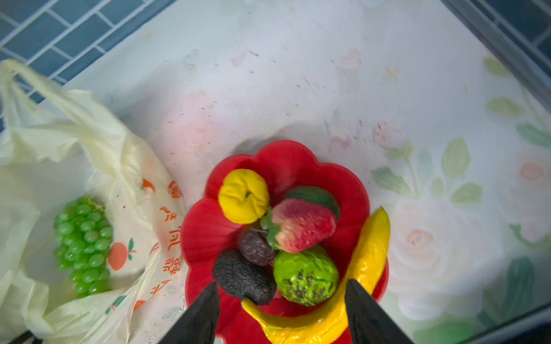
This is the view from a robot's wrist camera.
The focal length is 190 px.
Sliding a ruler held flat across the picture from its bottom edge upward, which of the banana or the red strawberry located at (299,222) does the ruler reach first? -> The banana
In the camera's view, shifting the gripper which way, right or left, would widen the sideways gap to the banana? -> Left
